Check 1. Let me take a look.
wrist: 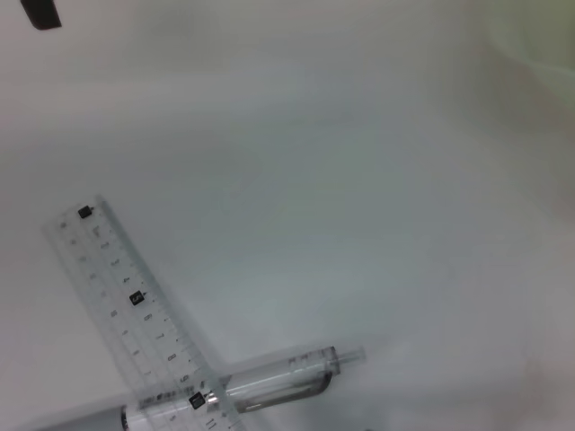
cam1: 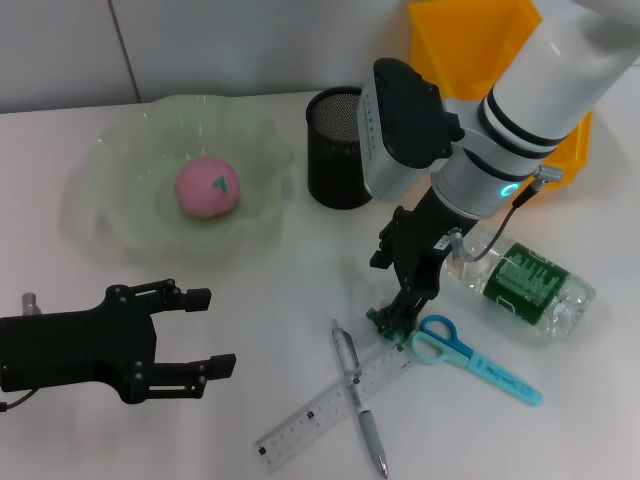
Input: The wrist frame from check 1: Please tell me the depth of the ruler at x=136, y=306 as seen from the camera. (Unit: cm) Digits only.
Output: 23.0
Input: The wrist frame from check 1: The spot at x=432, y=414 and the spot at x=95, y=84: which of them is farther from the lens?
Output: spot at x=95, y=84
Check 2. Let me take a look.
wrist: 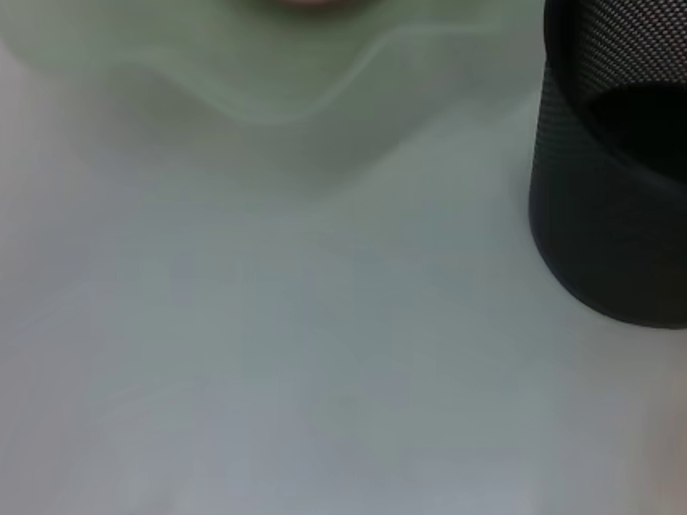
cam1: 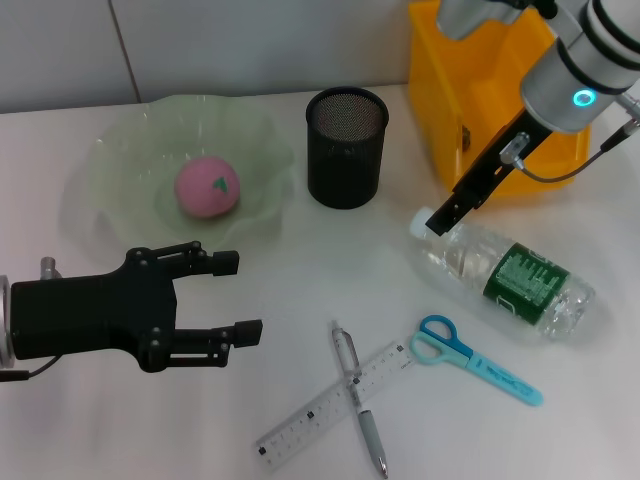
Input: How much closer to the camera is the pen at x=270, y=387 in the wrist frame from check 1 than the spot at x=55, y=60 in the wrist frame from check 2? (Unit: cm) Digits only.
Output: 7.4
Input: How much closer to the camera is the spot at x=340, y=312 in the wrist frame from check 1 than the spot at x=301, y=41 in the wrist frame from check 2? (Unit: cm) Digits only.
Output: 10.0
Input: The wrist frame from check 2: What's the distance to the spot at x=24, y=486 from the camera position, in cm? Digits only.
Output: 29.2
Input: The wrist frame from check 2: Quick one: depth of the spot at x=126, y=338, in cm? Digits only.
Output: 30.4
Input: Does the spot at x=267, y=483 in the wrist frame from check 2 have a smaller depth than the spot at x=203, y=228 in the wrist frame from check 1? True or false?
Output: False
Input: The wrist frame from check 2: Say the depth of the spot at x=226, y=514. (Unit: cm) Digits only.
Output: 28.2
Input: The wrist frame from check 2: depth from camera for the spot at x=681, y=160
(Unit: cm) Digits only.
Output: 29.5
